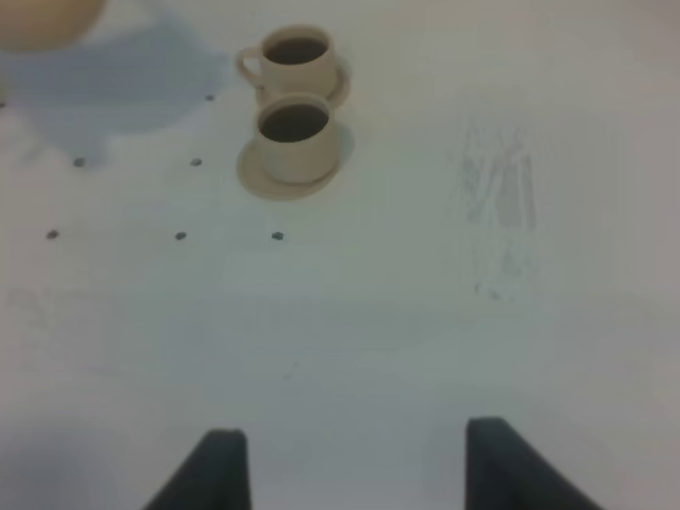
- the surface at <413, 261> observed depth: 44.2 cm
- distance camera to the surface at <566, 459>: 35.1 cm
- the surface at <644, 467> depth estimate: 34.6 cm
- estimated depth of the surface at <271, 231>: 47.3 cm
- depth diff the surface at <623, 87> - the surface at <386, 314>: 11.1 cm
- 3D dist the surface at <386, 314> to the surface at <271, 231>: 10.2 cm
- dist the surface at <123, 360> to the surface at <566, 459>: 24.0 cm
